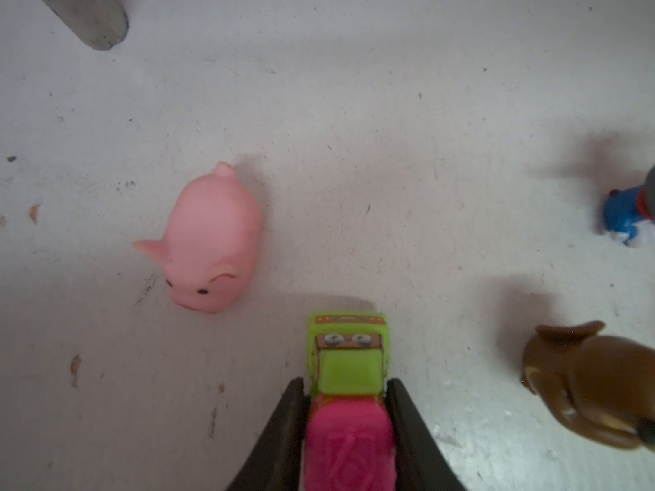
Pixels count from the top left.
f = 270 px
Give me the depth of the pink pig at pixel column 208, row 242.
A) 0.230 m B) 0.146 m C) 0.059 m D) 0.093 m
D)
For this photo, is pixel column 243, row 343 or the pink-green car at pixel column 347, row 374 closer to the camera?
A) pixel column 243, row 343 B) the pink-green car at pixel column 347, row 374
B)
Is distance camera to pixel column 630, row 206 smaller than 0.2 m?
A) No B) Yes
B)
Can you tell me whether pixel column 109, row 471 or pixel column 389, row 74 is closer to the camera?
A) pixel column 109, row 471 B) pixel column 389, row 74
A)
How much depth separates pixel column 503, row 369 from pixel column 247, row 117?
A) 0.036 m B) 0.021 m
B)
